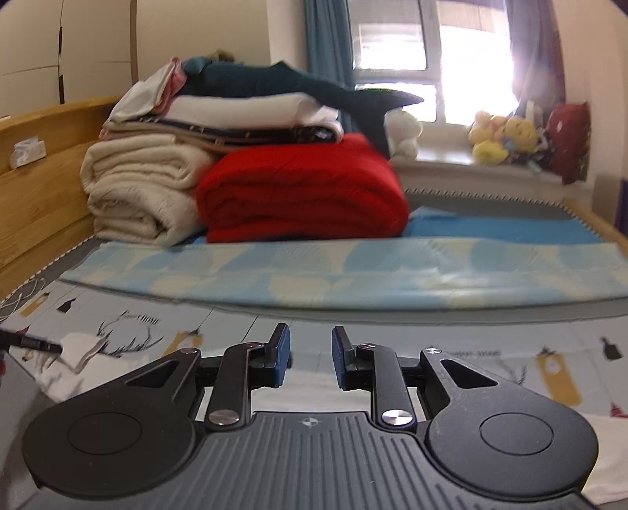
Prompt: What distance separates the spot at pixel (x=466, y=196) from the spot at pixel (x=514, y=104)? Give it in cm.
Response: 93.6

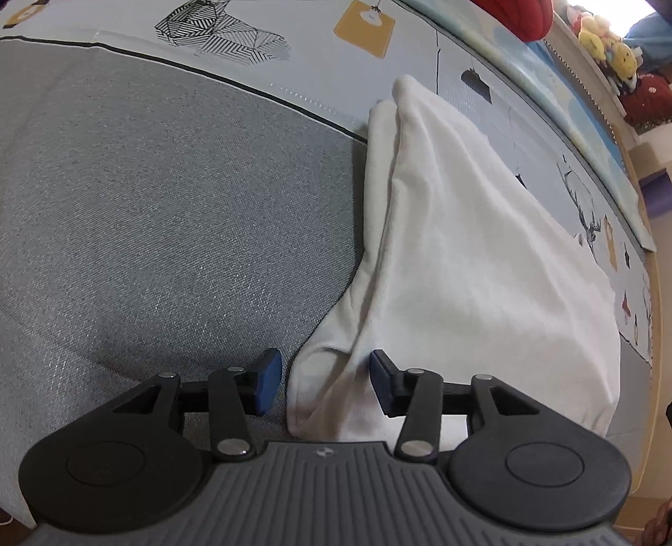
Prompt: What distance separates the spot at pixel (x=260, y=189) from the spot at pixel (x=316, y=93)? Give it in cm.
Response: 10.1

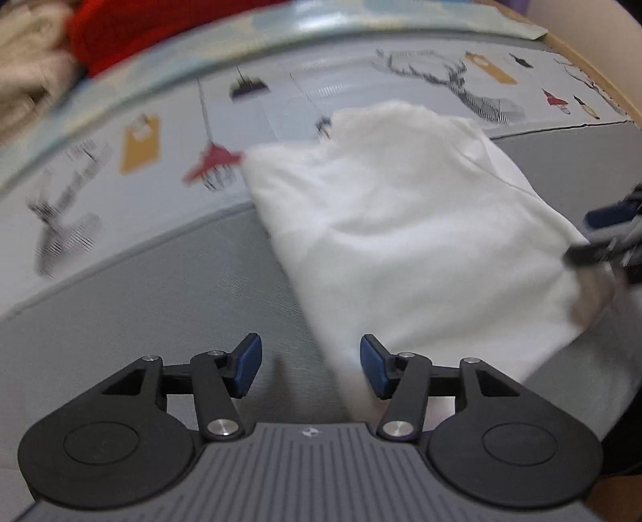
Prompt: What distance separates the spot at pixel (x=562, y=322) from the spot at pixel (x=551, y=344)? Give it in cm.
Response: 2.2

